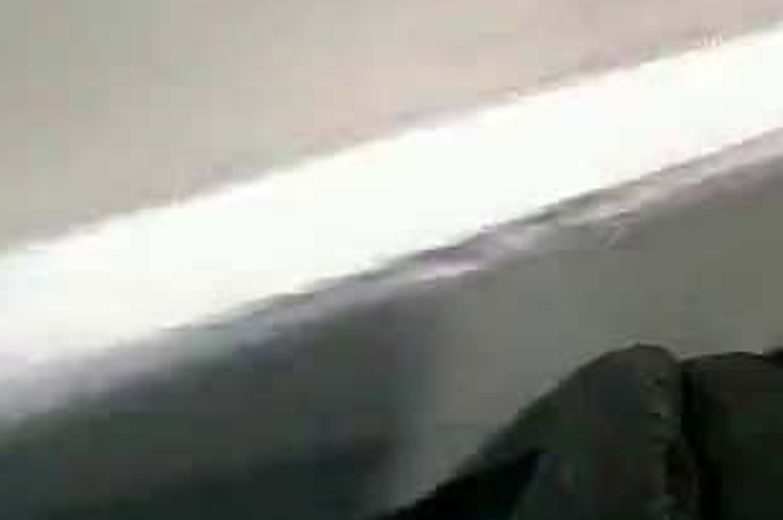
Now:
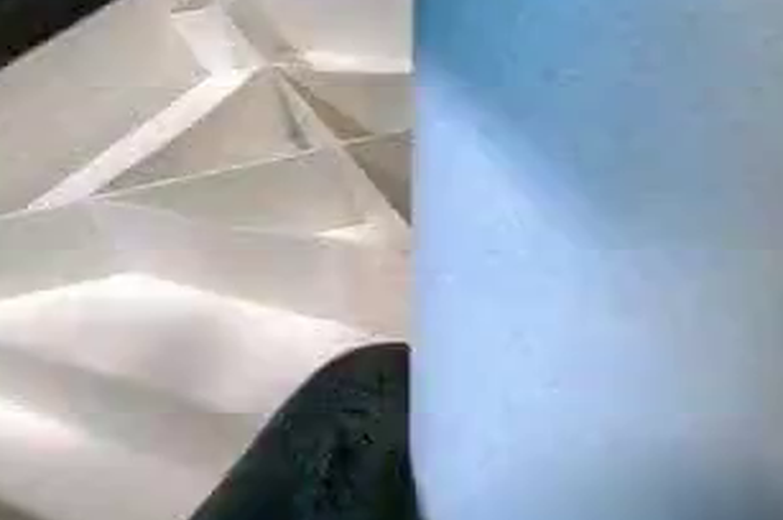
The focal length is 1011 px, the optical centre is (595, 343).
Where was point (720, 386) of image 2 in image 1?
out of view
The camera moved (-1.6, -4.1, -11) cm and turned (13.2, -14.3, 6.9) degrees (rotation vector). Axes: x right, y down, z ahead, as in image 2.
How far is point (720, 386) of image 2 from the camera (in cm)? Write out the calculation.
Match in image 1: out of view, so can't triangulate
Depth ≈ 8.2 cm
